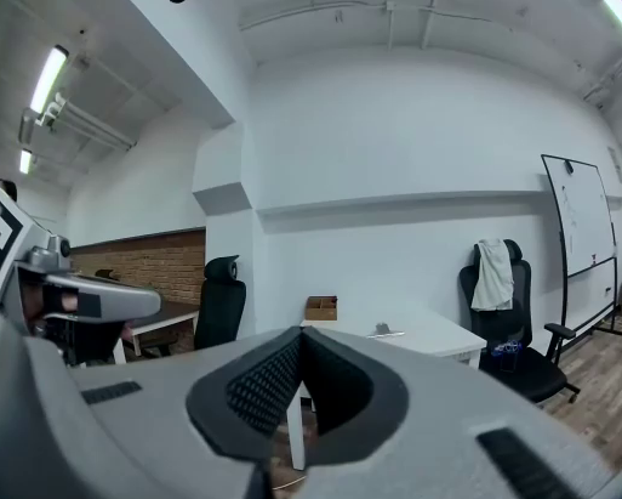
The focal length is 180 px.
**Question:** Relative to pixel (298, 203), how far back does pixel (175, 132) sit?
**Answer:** I'd say 38 centimeters.

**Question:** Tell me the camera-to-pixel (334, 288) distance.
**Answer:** Around 126 centimeters.

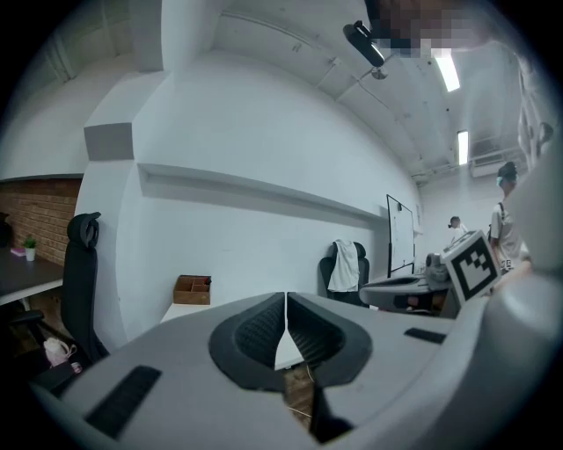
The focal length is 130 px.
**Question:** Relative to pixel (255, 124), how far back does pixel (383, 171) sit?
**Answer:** I'd say 91 centimeters.

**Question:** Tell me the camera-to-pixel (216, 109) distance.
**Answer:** Around 72 centimeters.

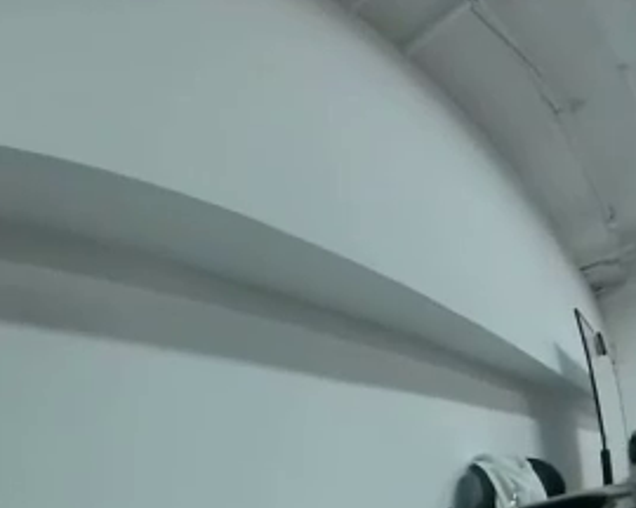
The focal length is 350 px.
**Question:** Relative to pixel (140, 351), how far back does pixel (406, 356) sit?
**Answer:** I'd say 45 centimeters.

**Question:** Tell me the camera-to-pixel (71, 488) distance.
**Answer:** Around 31 centimeters.

